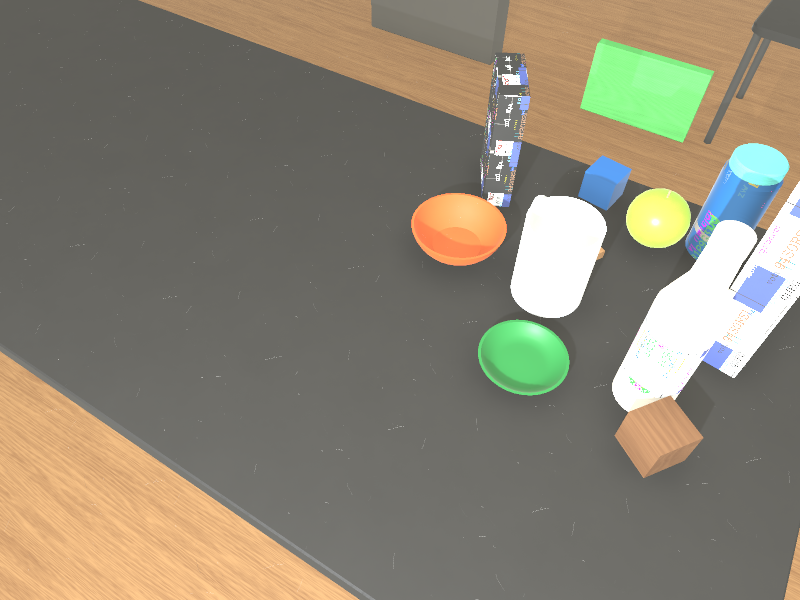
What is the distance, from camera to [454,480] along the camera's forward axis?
59.1 cm

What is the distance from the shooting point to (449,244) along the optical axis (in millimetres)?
780

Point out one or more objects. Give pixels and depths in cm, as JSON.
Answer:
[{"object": "cube", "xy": [604, 182], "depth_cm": 80.3}]

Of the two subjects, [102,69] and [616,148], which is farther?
[616,148]

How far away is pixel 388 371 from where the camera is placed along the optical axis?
2.185 feet

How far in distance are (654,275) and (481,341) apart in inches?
9.72

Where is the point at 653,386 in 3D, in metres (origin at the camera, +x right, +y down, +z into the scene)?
(0.239, 0.082, 0.593)

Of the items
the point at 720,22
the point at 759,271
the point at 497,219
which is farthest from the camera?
the point at 720,22

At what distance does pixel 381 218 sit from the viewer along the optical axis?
0.813m

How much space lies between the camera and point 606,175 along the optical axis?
0.806 meters

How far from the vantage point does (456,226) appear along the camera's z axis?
0.799 m

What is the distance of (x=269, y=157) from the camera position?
88.9cm

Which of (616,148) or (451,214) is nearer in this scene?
(451,214)

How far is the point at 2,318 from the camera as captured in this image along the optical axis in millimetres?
704

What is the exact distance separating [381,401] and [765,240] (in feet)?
1.258

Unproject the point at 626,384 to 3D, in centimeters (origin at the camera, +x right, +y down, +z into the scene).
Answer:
(22.4, 8.3, 62.1)

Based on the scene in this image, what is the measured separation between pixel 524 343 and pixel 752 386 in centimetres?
23.9

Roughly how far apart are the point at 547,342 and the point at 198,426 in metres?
0.372
